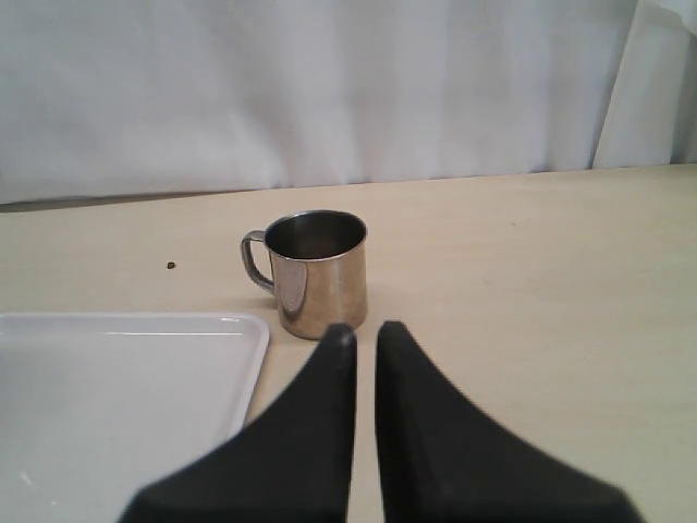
* **the spot at pixel (407, 134) depth estimate:** 66.9 cm
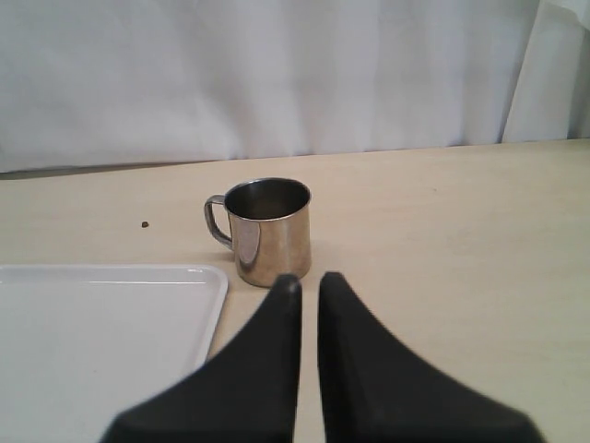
* **the spot at pixel (300, 44) depth estimate:** 60.8 cm
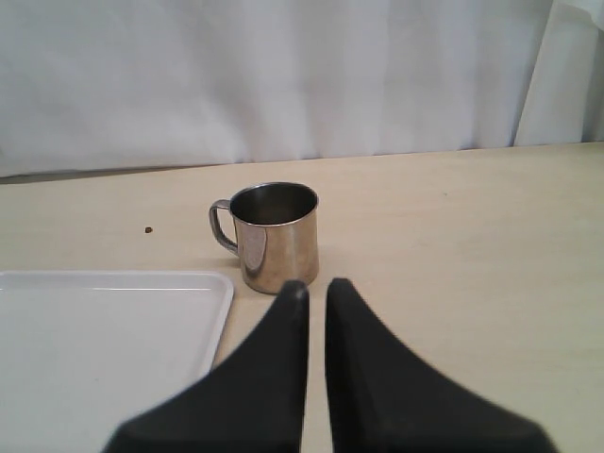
* **the tray @ (114, 350) depth estimate:** 38.2 cm
